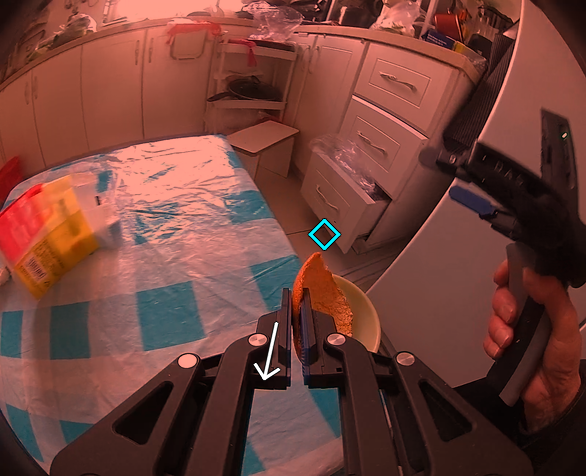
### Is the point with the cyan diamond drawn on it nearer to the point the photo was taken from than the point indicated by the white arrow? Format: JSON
{"answer": false}

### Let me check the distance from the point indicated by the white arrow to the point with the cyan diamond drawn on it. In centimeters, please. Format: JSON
{"answer_cm": 84.9}

